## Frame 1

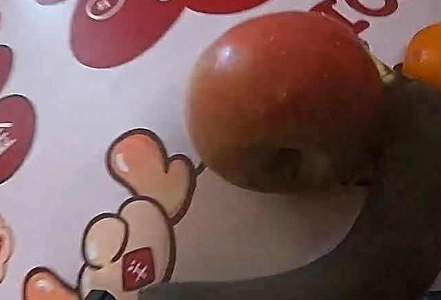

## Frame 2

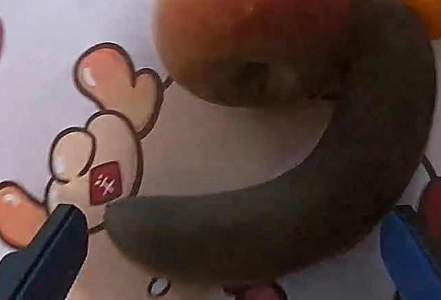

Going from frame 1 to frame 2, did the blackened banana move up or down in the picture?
up
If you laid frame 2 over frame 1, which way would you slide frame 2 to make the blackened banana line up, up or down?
down
